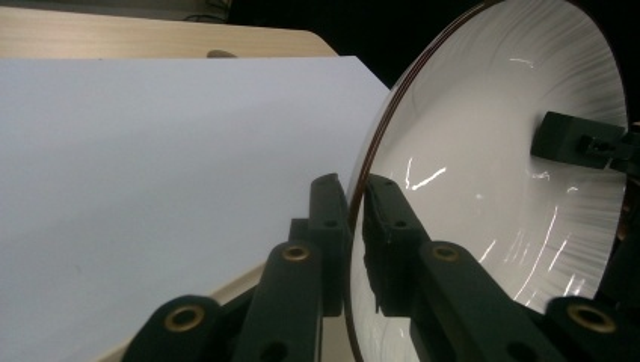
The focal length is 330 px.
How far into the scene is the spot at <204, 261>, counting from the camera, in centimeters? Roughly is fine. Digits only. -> 22
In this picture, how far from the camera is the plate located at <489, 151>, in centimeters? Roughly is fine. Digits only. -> 17
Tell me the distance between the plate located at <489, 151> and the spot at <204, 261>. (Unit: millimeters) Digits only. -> 187
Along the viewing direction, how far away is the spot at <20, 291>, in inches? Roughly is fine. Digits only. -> 7
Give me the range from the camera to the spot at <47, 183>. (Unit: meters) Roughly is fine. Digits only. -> 0.20
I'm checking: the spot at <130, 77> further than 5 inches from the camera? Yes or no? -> yes
